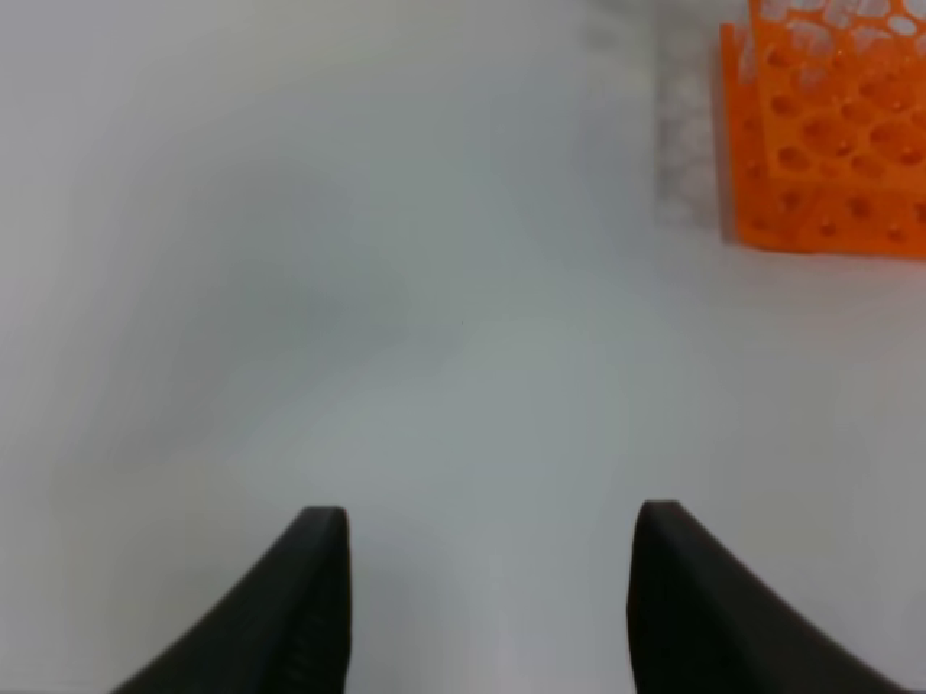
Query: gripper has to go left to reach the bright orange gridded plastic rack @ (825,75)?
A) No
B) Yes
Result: A
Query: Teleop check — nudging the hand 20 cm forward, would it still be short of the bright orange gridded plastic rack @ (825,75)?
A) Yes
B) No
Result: A
